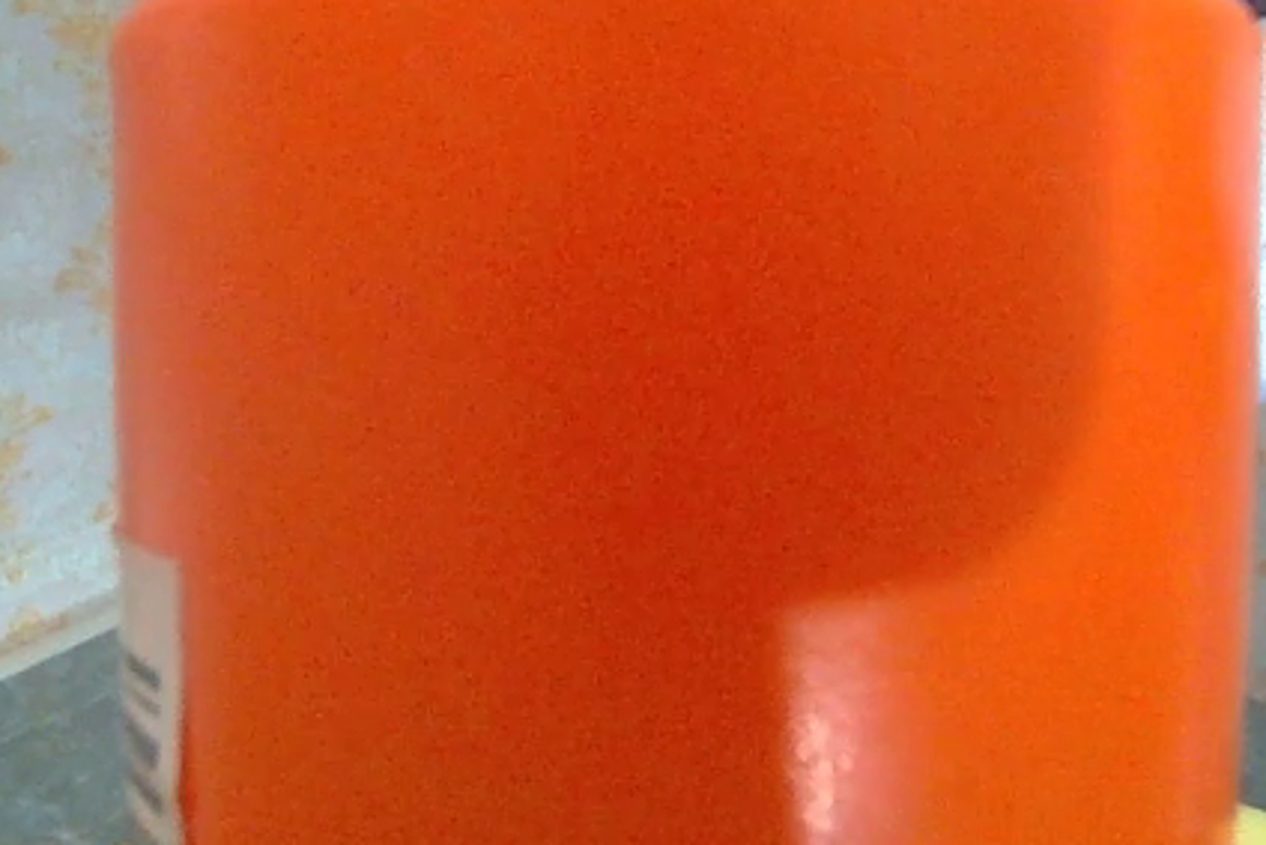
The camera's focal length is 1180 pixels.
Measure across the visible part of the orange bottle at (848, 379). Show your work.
Physical span ≈ 5.2 cm
Edge pixels: (120, 379), (1252, 379)
Apparent span = 1252 - 120 = 1132 px
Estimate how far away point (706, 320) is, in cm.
4.3
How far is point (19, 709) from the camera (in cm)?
51.4
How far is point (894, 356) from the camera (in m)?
0.044
